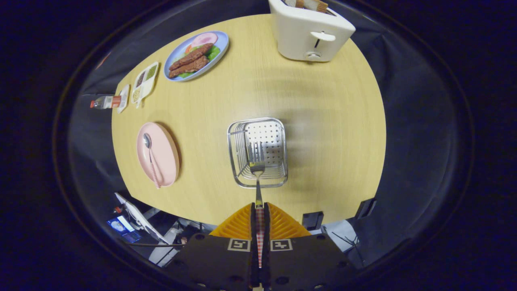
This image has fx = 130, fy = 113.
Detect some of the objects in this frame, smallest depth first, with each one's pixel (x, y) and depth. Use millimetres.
1. grilled meat: [196, 65]; 208 mm
2. metal wire basket: [267, 133]; 257 mm
3. pink plate: [164, 155]; 300 mm

